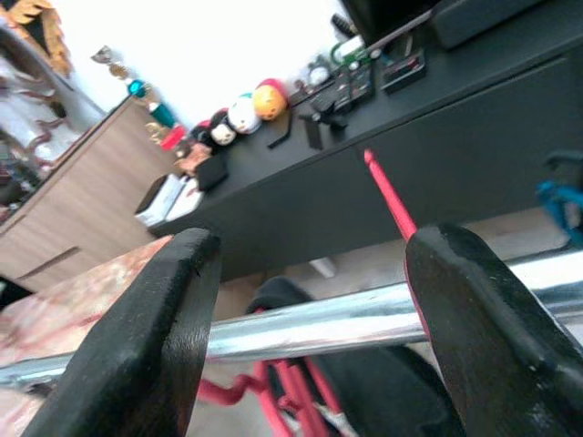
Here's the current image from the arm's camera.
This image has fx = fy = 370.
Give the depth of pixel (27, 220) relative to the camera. 1004 millimetres
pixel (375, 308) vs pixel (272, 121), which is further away pixel (272, 121)
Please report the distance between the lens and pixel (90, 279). 769 millimetres
